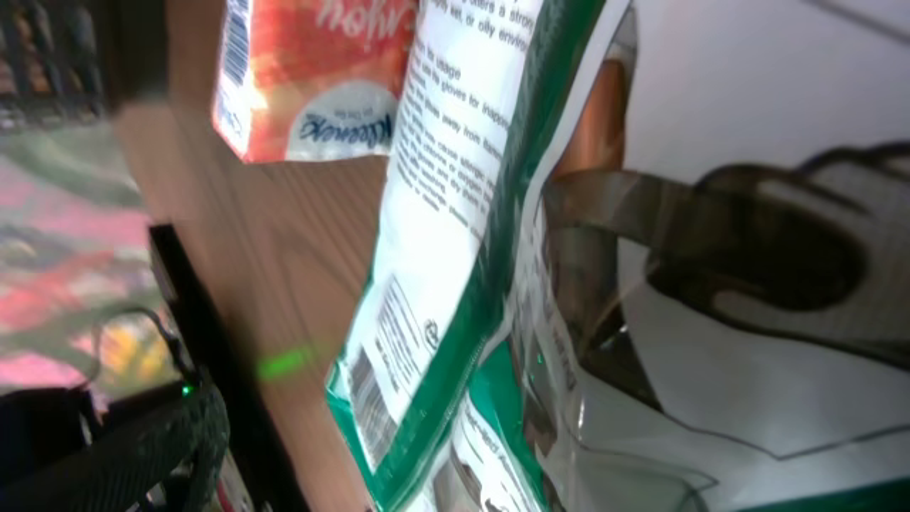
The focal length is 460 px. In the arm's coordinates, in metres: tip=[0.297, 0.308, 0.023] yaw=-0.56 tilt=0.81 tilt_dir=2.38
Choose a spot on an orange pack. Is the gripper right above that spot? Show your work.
Orange pack: pixel (314, 51)
Where the gripper would land: (469, 411)
Error right in the image: about -0.058 m
Error up in the image: about 0.077 m
Image right, in the arm's axes = (cos(yaw), sin(yaw)) = (cos(-0.56), sin(-0.56)) = (0.847, -0.531)
Image up, in the arm's axes = (-sin(yaw), cos(yaw)) = (0.531, 0.847)
Move = error right * image right + error up * image up = -0.058 * (0.847, -0.531) + 0.077 * (0.531, 0.847) = (-0.008, 0.096) m
New position = tip + move = (0.297, 0.308) + (-0.008, 0.096) = (0.289, 0.404) m
Distance to move = sqrt((-0.008)^2 + 0.096^2) = 0.096 m
Lined up (within 0.02 m)? 0.096 >= 0.02, so no
